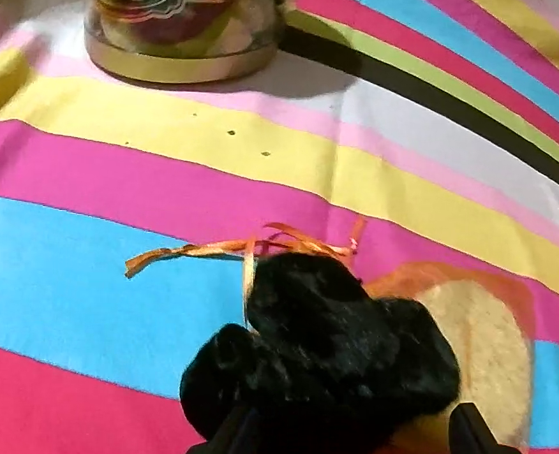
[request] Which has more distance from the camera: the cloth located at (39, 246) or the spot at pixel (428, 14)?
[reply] spot at pixel (428, 14)
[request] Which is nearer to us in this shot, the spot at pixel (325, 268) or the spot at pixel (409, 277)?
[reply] spot at pixel (325, 268)
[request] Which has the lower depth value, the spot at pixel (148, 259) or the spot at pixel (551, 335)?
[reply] spot at pixel (148, 259)
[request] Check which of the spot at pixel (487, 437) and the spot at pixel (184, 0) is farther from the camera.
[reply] spot at pixel (184, 0)
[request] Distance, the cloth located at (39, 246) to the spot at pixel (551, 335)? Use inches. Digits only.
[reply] 10.8
